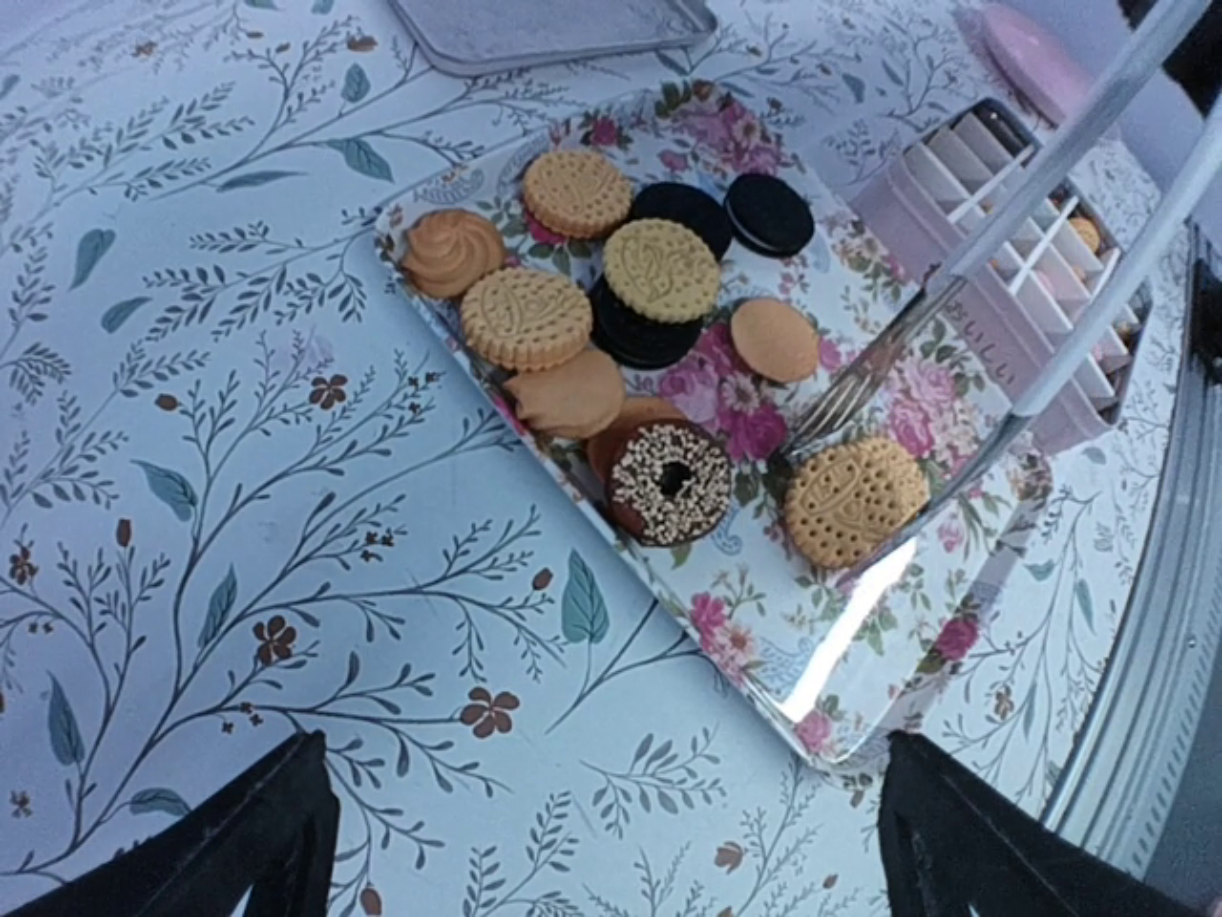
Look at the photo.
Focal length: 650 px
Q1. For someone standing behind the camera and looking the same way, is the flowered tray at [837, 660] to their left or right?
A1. right

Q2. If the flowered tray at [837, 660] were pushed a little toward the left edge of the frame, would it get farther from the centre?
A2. no

